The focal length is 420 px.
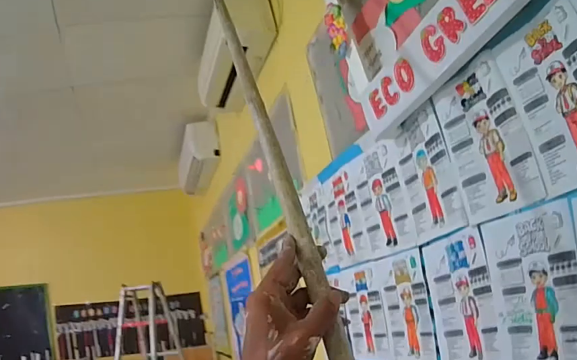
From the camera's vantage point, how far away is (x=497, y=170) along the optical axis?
72.5 centimetres

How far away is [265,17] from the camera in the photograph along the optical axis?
1.866 meters

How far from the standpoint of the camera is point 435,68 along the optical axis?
31.28 inches

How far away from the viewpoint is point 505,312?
0.694 m

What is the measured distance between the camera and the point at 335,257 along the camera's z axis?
4.500 ft

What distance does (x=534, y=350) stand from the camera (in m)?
0.619

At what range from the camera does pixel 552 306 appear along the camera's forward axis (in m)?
0.597

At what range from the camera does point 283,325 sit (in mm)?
346

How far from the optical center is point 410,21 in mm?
963
